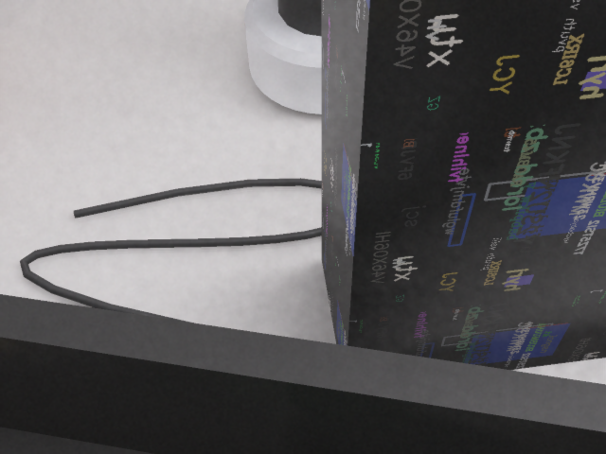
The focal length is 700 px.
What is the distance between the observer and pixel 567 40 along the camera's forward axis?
0.129m

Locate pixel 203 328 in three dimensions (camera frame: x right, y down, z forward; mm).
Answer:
(-25, 25, 174)

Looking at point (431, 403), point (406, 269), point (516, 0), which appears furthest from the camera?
point (406, 269)

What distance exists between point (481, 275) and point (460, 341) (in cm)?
3.9

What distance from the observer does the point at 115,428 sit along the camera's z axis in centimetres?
21.6

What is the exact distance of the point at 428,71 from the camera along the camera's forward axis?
5.15 inches

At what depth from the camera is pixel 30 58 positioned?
354 millimetres

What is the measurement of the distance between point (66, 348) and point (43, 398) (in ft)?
0.138

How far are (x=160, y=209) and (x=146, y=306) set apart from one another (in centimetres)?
4.7

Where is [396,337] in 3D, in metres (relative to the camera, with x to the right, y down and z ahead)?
(0.028, 0.034, 0.215)

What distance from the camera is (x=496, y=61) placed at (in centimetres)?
13.1

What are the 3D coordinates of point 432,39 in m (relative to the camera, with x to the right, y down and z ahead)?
(0.023, -0.033, 0.125)

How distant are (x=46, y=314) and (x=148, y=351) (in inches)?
1.14

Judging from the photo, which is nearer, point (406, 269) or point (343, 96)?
point (343, 96)

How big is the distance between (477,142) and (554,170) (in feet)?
0.077

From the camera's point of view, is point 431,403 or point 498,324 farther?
point 498,324

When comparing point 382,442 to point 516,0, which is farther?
point 382,442

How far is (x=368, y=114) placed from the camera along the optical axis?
0.138 meters

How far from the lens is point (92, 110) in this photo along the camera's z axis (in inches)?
13.00

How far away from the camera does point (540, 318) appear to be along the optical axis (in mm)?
217

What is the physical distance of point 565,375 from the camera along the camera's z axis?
24.5cm

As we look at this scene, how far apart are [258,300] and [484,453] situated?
11.2 cm

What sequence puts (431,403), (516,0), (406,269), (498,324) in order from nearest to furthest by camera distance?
(516,0) < (431,403) < (406,269) < (498,324)
